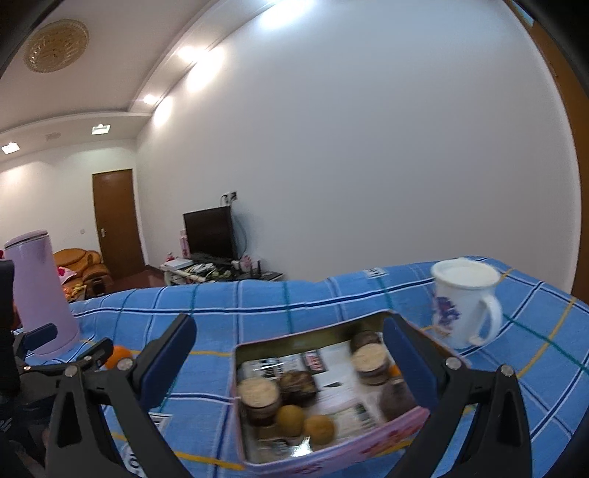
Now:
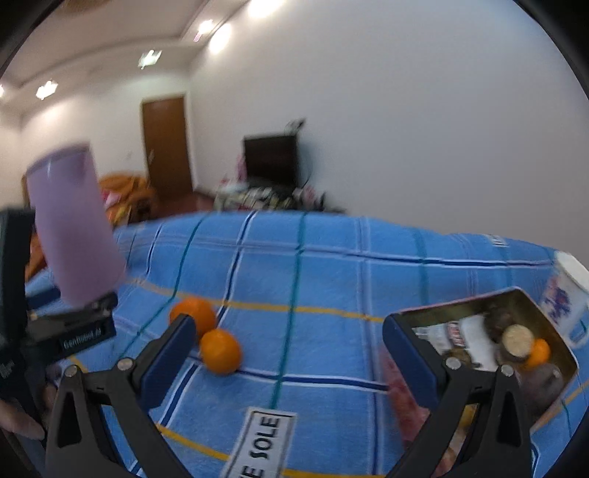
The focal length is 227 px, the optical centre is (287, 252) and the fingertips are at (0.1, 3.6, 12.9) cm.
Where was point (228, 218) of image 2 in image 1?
[148, 290]
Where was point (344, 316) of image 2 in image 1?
[219, 356]
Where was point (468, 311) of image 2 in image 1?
[331, 339]
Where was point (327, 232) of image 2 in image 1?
[211, 296]
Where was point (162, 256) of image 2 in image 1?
[103, 322]
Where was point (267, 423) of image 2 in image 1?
[154, 421]
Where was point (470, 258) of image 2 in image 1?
[337, 296]
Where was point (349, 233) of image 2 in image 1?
[228, 295]
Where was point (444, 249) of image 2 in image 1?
[309, 294]
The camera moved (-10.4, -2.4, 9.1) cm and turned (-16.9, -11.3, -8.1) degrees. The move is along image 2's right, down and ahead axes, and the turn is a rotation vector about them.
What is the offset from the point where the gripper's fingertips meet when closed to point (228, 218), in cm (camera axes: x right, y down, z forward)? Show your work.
Same point in image 1: (148, 290)
Lens distortion: too large to triangulate
Depth ≈ 32.5 cm
Right of the camera ≈ -8.8 cm
Down from the camera ≈ -5.0 cm
Offset = (right, down, depth) − fingertips = (-8.8, -5.0, 32.5) − (0.1, 3.6, 12.9) = (-8.9, -8.6, 19.6) cm
Between the fingers? no
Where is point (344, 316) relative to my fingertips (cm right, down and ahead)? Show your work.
Same point in image 1: (219, 356)
Lens distortion: too large to triangulate
Depth ≈ 22.0 cm
Right of the camera ≈ 5.8 cm
Down from the camera ≈ 6.6 cm
Offset = (right, down, depth) − fingertips = (5.8, 6.6, 22.0) − (0.1, 3.6, 12.9) = (5.7, 3.0, 9.1) cm
Between the fingers? no
